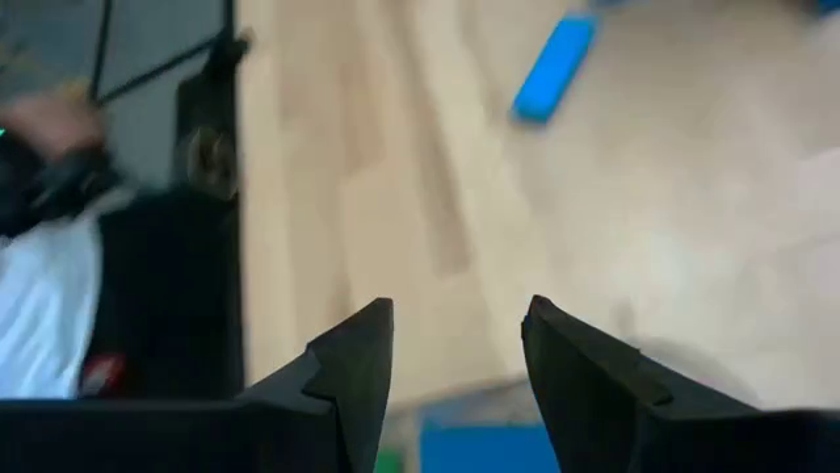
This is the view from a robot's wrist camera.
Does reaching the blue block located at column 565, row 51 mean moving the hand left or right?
right
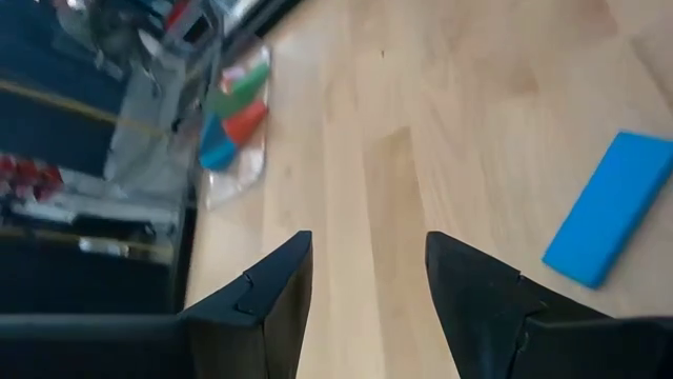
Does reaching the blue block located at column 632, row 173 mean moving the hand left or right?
right
